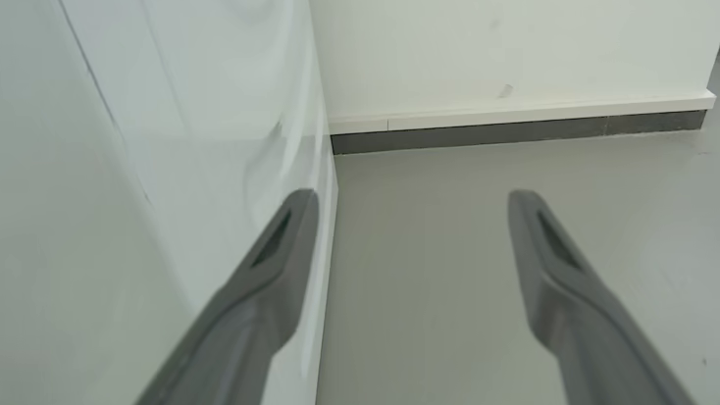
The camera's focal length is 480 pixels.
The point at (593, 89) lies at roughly 32.2 inches from the camera.
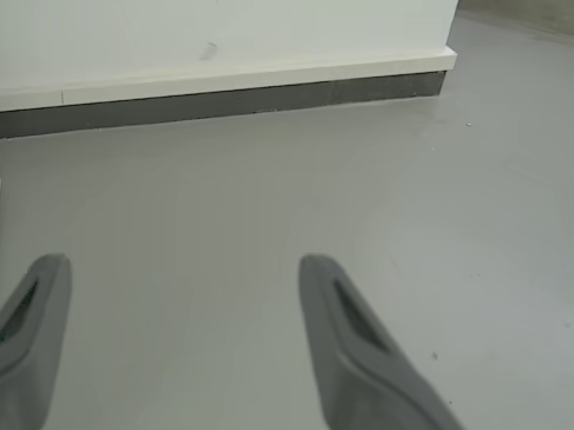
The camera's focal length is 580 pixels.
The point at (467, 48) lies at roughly 45.7 inches from the camera.
